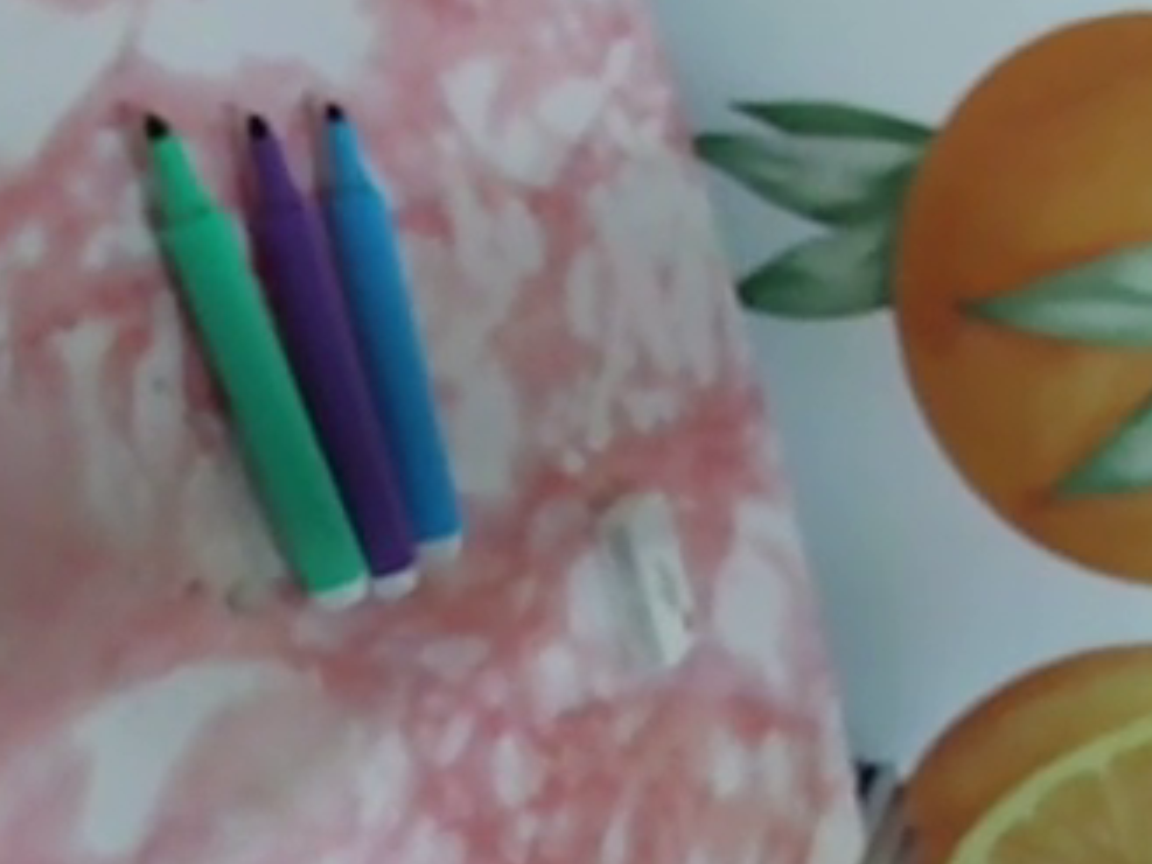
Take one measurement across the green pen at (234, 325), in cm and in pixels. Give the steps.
Actual span ≈ 12.1 cm
Edge pixels: (155, 118), (340, 601)
Apparent span = √((340 − 155)² + (601 − 118)²) = 517 px
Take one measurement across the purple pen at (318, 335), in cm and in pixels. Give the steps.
Actual span ≈ 12.3 cm
Edge pixels: (253, 117), (395, 593)
Apparent span = √((395 − 253)² + (593 − 117)²) = 497 px
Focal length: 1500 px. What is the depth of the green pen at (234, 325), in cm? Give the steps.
Depth = focal length × actual span ÷ apparent span = 1500 × 12.1 ÷ 517 = 35.1 cm
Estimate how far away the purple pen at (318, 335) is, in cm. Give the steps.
Depth = focal length × actual span ÷ apparent span = 1500 × 12.3 ÷ 497 = 37.1 cm
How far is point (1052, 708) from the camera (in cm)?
67.7
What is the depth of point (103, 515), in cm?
30.8
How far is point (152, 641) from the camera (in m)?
0.317
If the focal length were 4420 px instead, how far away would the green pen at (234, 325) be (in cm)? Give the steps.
Depth = focal length × actual span ÷ apparent span = 4420 × 12.1 ÷ 517 = 103.4 cm
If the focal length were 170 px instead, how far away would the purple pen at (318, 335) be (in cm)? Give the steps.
Depth = focal length × actual span ÷ apparent span = 170 × 12.3 ÷ 497 = 4.2 cm
